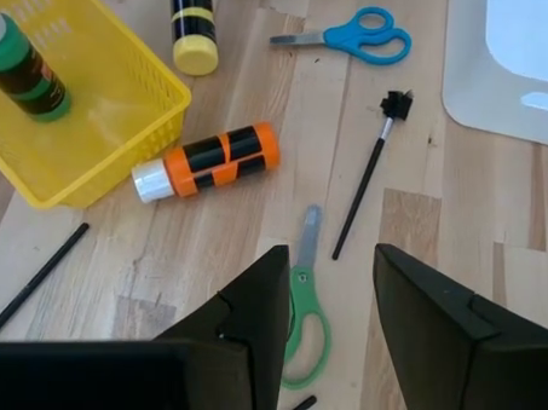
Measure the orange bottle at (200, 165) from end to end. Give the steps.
Physical size ≈ 9.9 cm
Endpoints: (135, 187), (277, 141)
Size in the image = sqrt((277 - 135)^2 + (187 - 141)^2) = 149 px
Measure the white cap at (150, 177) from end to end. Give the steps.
Physical size ≈ 2.4 cm
Endpoints: (146, 164), (157, 198)
Size in the image = sqrt((157 - 146)^2 + (198 - 164)^2) = 36 px
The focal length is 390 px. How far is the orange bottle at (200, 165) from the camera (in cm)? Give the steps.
Depth = focal length * physical size / size in the image = 390 * 9.9 / 149 = 25.9 cm
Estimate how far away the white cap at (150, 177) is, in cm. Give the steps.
Depth = focal length * physical size / size in the image = 390 * 2.4 / 36 = 26.0 cm
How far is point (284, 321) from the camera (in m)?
0.09
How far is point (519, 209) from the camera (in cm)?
31.2
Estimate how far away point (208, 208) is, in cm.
28.5
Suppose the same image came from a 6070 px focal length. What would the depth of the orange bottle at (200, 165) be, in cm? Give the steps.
Depth = focal length * physical size / size in the image = 6070 * 9.9 / 149 = 403.3 cm
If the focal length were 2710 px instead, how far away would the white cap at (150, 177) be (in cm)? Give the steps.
Depth = focal length * physical size / size in the image = 2710 * 2.4 / 36 = 180.7 cm
